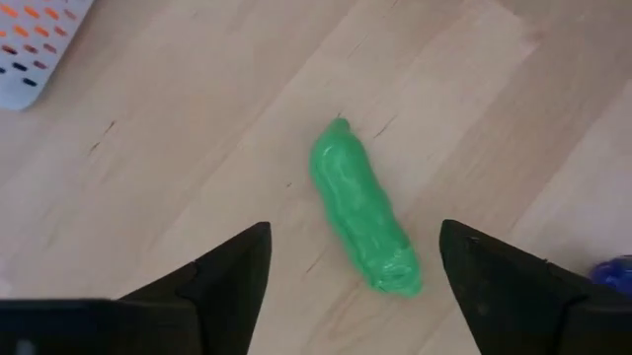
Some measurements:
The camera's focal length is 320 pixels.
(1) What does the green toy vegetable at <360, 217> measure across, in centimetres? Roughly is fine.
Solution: ~3 cm.
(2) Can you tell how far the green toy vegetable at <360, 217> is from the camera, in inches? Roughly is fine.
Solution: ~6 in.
